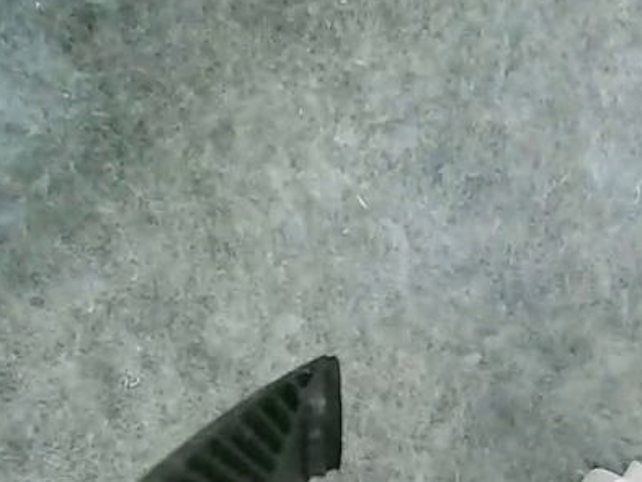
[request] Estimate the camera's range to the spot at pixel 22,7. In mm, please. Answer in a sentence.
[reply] By my estimate, the spot at pixel 22,7 is 211mm from the camera.
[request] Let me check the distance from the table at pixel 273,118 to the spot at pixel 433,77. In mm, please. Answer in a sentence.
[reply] The actual distance between the table at pixel 273,118 and the spot at pixel 433,77 is close to 49mm.
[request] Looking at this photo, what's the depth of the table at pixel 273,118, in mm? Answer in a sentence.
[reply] The table at pixel 273,118 appears at a camera distance of 214mm.
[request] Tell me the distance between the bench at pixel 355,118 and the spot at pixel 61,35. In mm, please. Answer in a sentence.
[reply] A string stretched from the bench at pixel 355,118 to the spot at pixel 61,35 would measure 82mm.
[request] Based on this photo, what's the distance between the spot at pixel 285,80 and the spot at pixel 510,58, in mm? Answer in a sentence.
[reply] The distance of the spot at pixel 285,80 from the spot at pixel 510,58 is about 68mm.
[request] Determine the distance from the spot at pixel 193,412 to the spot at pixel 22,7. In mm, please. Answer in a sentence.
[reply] Going straight from the spot at pixel 193,412 to the spot at pixel 22,7 covers 120mm.
